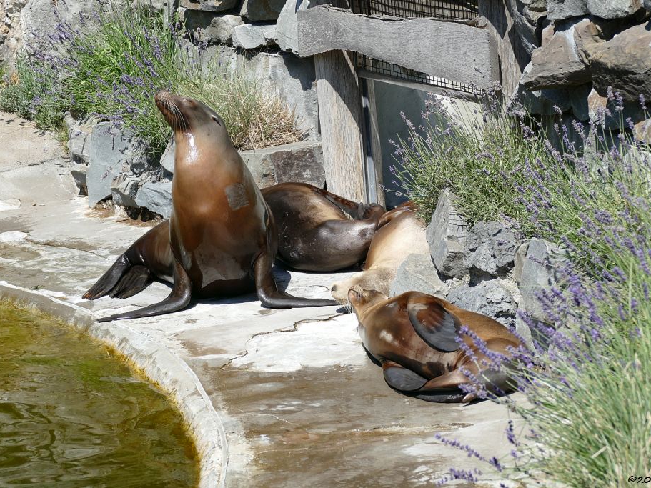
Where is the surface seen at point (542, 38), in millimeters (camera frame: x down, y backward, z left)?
(-1153, -9881, -1213)

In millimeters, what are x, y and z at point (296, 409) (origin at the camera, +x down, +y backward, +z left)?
(785, -8361, 139)

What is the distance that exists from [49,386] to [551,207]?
315 cm

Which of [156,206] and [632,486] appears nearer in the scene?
[632,486]

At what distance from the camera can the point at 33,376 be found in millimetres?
10390

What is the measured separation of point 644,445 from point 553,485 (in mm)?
671

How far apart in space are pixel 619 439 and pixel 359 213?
954 centimetres

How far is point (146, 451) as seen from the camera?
27.2 ft

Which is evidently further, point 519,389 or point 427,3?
point 427,3

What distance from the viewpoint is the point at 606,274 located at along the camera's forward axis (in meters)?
7.56

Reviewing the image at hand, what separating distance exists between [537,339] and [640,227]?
43.8 inches

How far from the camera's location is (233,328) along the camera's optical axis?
11.2m

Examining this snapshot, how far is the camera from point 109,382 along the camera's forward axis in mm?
10089

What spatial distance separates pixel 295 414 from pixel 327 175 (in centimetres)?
800

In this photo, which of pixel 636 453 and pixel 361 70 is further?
pixel 361 70

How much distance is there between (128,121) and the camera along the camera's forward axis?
1781cm

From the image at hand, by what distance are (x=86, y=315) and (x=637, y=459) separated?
7544 mm

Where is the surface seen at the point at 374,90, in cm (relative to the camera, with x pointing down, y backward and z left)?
(-155, -1784, -50)

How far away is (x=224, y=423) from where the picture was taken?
8113 millimetres

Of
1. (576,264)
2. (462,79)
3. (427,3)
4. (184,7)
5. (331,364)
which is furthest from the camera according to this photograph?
(184,7)

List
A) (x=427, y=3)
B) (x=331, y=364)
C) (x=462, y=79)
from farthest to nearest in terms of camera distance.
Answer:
(x=427, y=3) → (x=462, y=79) → (x=331, y=364)

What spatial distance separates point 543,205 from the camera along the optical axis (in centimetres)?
879

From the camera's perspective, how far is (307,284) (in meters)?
13.3
